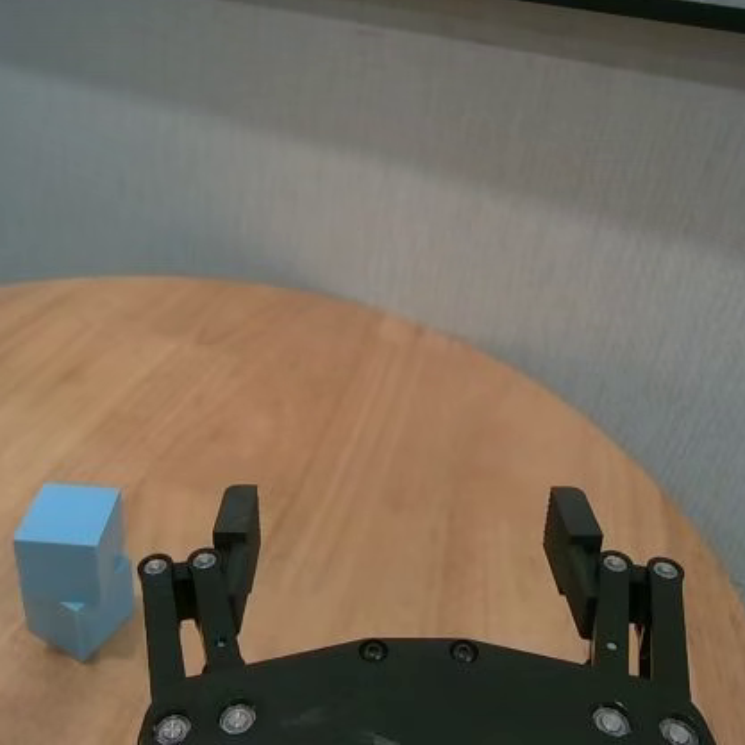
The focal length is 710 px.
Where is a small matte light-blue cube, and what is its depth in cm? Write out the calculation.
Location: (68, 535)
Endpoints: (63, 602), (74, 484)
Size in pixels = √((74 − 63)² + (602 − 484)²) = 119 px
True size ≈ 4.3 cm
Distance = focal length × true size / size in pixels = 710 × 4.3 / 119 = 25.7 cm
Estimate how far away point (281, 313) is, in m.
0.544
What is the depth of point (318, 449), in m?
0.403
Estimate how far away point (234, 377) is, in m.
0.460
